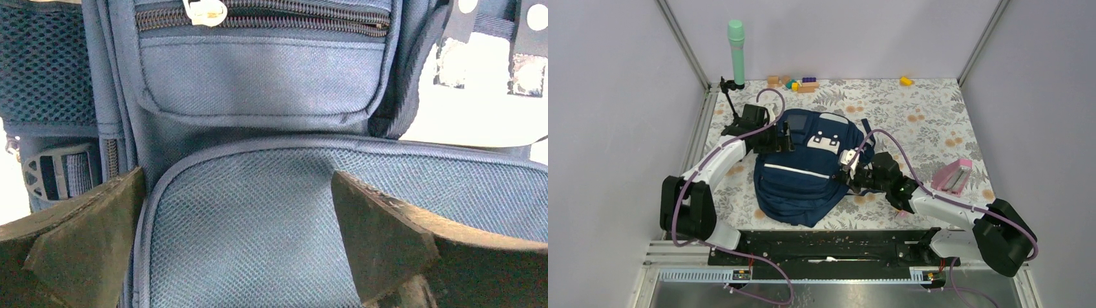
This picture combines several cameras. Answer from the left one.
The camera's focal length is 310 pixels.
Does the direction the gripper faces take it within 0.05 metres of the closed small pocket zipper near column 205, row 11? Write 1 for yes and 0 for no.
0
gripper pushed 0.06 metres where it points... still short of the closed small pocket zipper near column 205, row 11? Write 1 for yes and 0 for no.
0
